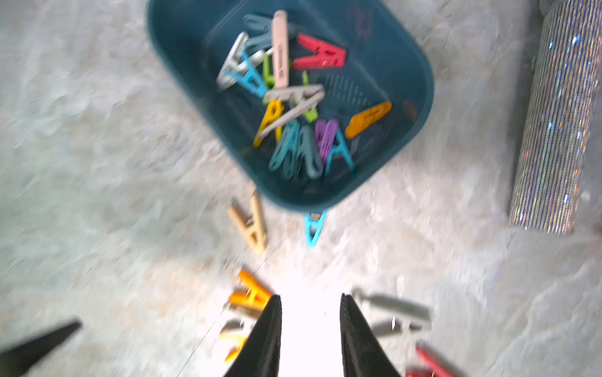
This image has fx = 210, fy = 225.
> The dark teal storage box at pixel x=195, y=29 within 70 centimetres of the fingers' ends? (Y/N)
Y.
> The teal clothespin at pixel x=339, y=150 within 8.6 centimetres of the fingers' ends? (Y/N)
N.
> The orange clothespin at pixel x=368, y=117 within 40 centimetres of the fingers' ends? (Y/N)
Y.
